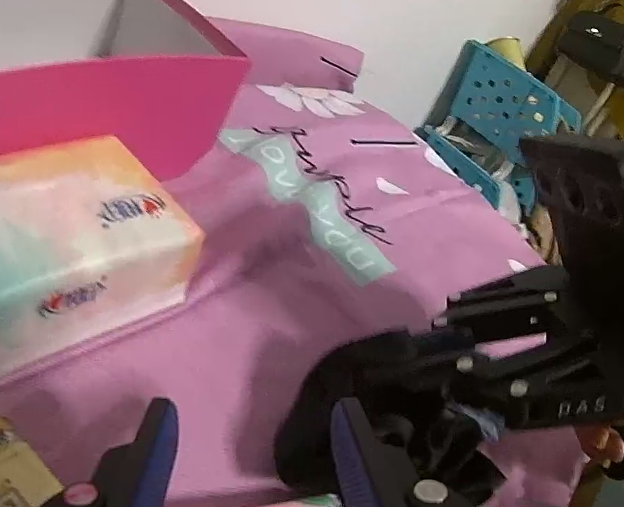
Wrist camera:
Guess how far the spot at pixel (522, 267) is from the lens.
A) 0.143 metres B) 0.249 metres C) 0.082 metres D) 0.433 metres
D
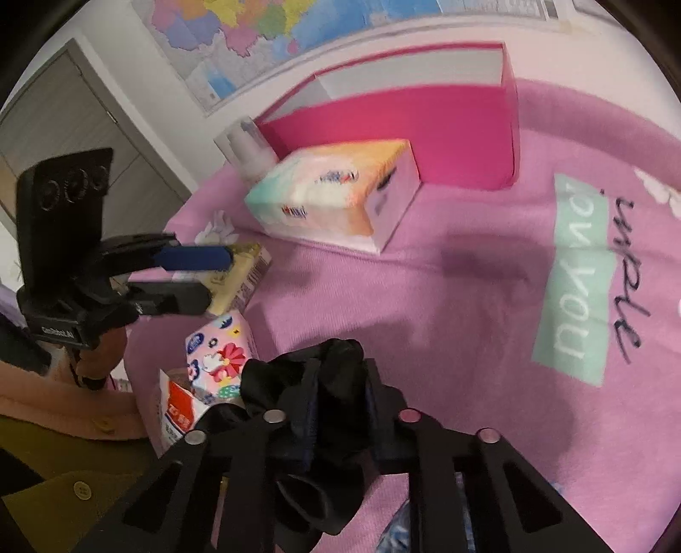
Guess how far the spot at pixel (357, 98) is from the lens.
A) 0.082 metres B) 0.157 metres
B
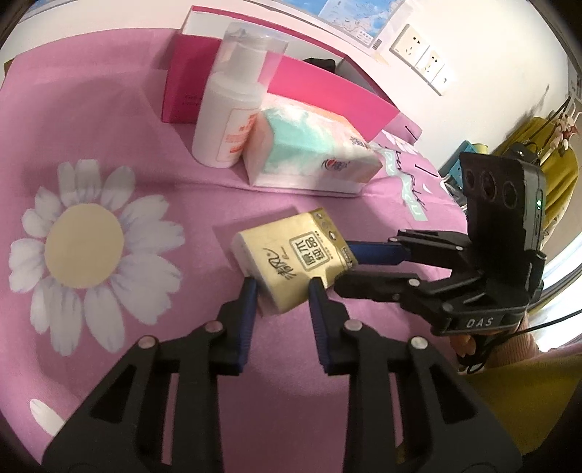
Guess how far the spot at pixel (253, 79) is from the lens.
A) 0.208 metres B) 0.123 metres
B
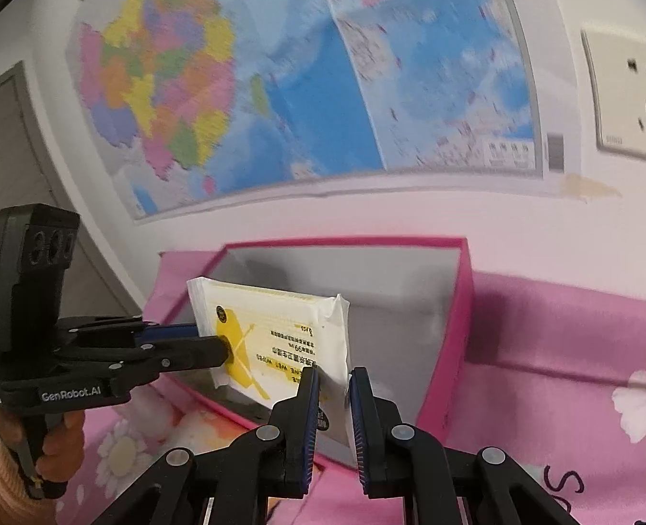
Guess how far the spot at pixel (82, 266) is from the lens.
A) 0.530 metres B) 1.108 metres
B
